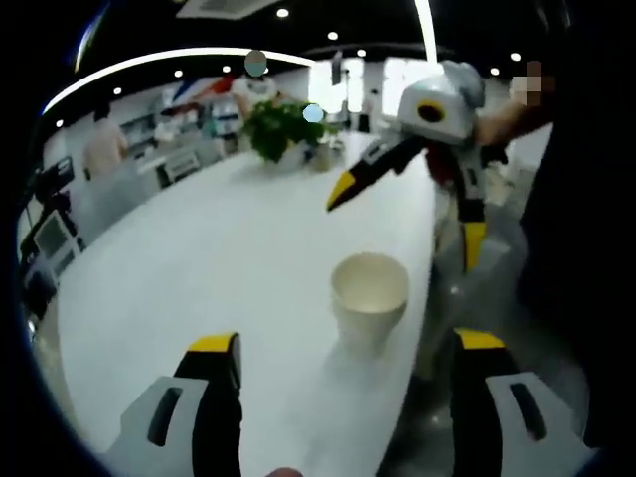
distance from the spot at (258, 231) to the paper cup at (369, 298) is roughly 33.5 cm
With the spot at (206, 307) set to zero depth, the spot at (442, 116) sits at -13.3 cm.
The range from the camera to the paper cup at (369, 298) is 20.4 cm.
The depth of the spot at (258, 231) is 45.2 cm.
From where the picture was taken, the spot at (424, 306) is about 28.7 cm away.
